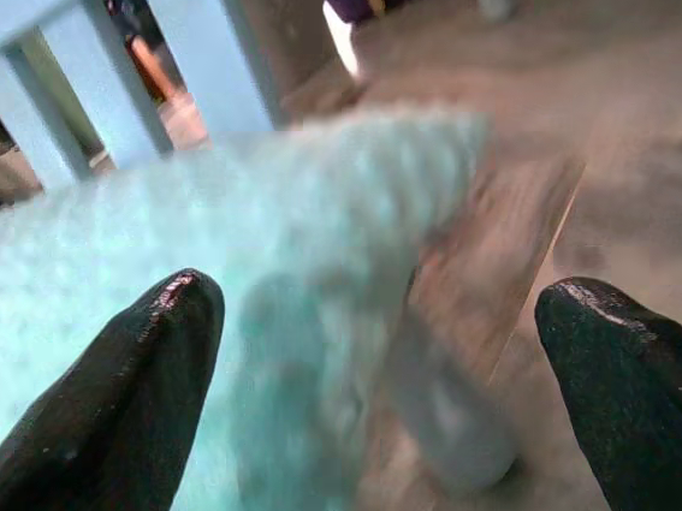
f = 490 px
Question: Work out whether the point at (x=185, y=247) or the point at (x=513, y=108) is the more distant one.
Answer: The point at (x=513, y=108).

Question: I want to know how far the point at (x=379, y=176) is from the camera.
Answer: 6.6 inches.

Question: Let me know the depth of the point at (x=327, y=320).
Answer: 5.1 inches.

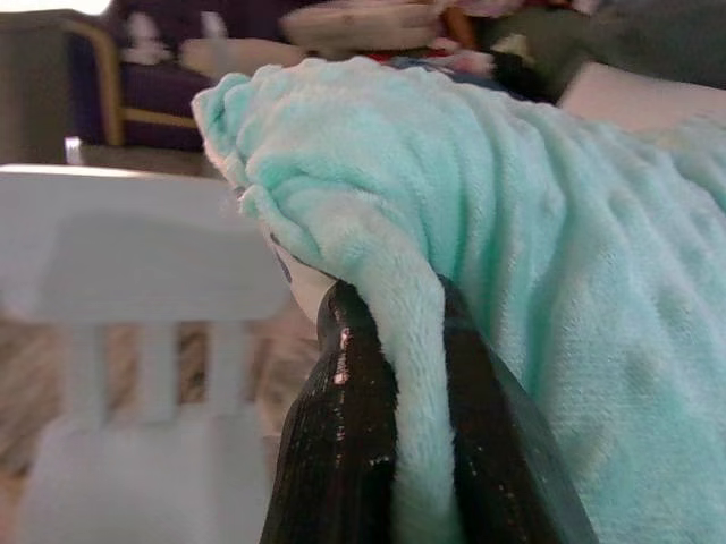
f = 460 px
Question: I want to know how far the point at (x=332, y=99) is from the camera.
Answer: 4.3 inches.

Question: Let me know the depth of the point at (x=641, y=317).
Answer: 3.6 inches.

